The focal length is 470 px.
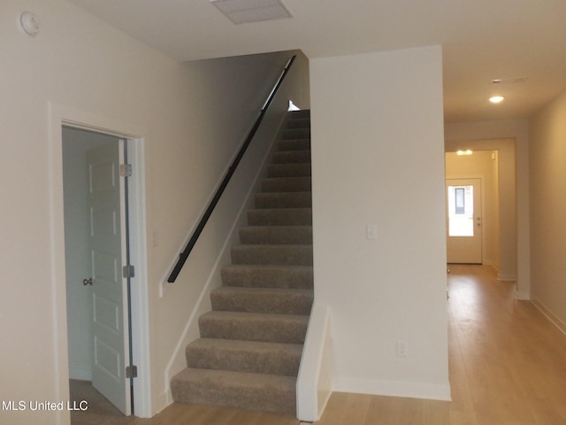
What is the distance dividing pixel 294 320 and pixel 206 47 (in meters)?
2.17

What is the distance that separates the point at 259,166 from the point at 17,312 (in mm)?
3750

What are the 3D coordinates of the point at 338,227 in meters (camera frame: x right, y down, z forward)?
(0.42, 0.12, 3.61)

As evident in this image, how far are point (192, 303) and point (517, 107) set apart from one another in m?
4.49

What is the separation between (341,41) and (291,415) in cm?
257

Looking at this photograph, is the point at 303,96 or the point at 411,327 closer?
the point at 411,327

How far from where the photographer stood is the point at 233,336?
12.9ft

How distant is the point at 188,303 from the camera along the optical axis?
153 inches

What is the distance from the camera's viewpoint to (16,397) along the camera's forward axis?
2.16m

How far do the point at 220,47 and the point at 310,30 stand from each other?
693 millimetres

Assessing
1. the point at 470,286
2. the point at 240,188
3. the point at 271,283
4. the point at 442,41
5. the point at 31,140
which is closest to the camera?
the point at 31,140

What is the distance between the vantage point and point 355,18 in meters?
2.81

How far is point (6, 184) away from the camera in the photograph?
213 centimetres

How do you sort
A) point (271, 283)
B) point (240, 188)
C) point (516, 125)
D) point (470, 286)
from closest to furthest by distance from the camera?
point (271, 283) → point (240, 188) → point (516, 125) → point (470, 286)

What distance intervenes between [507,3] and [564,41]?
3.29 ft

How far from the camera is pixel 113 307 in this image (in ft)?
11.3

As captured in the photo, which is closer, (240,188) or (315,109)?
(315,109)

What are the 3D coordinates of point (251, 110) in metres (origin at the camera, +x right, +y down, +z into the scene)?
(-0.36, -1.16, 5.38)

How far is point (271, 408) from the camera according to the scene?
3.33m

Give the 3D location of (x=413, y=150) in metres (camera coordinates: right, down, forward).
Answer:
(0.95, -0.45, 3.45)

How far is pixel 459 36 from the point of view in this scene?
3.17 metres

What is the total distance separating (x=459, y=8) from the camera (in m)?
2.70

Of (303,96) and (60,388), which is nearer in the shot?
(60,388)
